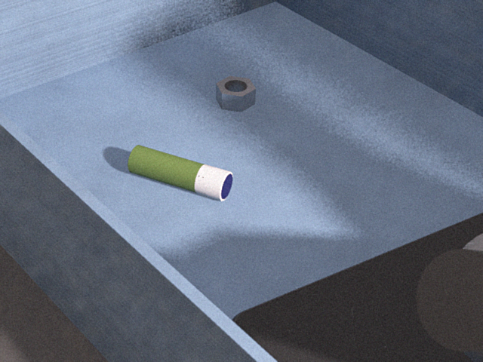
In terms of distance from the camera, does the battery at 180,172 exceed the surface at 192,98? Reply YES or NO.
NO.
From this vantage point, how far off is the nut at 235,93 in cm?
50.8 cm.
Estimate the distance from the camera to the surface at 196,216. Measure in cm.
44.0 cm.
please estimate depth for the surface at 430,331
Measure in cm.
28.3 cm.
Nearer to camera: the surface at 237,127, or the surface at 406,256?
The surface at 406,256.
